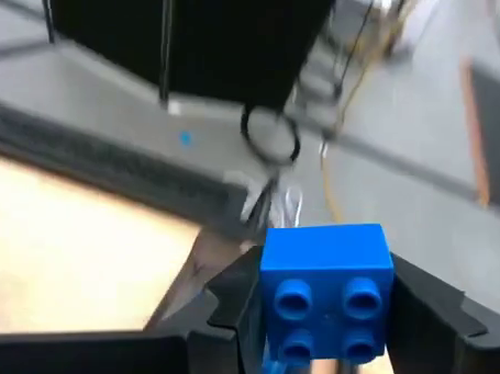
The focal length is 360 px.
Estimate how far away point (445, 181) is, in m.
1.950
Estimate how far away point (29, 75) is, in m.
1.403
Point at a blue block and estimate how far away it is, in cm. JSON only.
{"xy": [328, 272], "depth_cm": 8.1}
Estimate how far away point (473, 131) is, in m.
2.303
